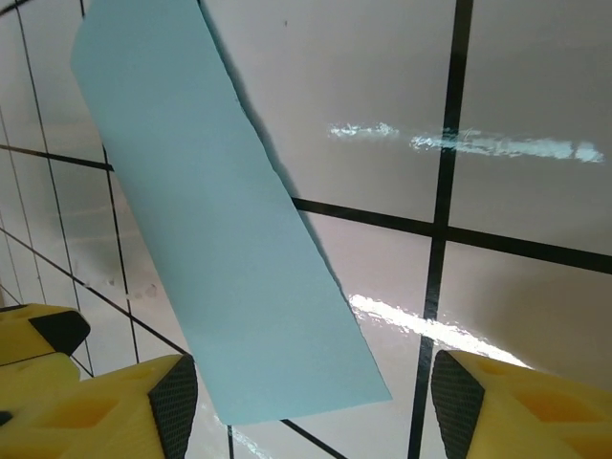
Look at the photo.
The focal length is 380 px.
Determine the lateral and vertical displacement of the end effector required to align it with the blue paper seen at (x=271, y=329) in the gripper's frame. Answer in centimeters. You'd move 1.7 cm to the left and 3.5 cm down.
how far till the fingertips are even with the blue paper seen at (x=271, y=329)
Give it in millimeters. Roughly 56 mm.
